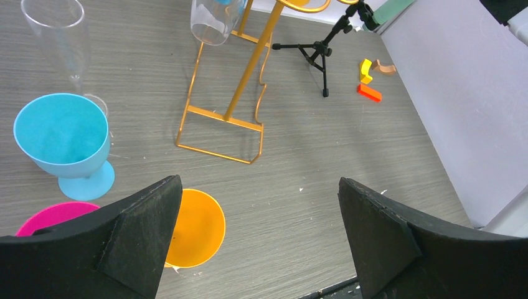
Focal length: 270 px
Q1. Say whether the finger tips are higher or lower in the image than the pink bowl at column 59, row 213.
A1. higher

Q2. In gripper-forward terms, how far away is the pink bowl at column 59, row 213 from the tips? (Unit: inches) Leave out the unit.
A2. 1.5

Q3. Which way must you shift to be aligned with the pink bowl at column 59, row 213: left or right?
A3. left

